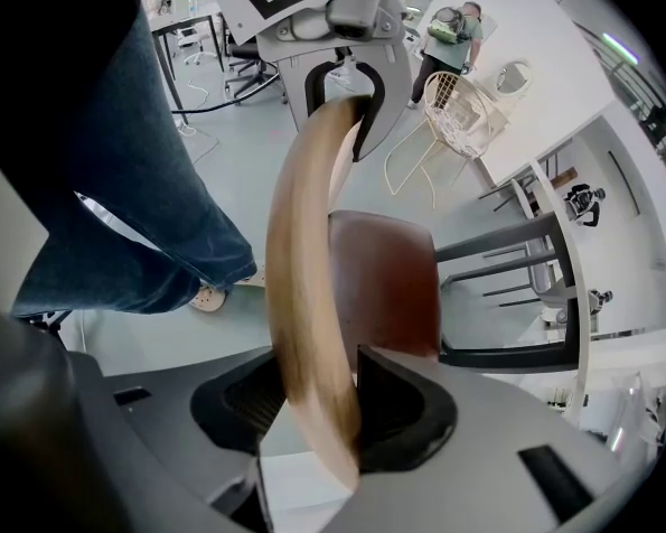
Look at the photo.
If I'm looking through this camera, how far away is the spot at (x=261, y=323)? The spot at (x=261, y=323) has a depth from the camera of 690 millimeters.
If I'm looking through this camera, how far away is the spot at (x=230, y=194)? The spot at (x=230, y=194) has a depth from the camera of 739 millimeters.
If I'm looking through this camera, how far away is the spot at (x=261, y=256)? The spot at (x=261, y=256) has a depth from the camera of 728 millimeters.
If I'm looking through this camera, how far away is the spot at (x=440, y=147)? The spot at (x=440, y=147) has a depth from the camera of 1403 millimeters.
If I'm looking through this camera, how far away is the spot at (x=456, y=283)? The spot at (x=456, y=283) has a depth from the camera of 1004 millimeters.
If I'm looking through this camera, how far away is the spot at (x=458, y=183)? The spot at (x=458, y=183) has a depth from the camera of 1319 millimeters.
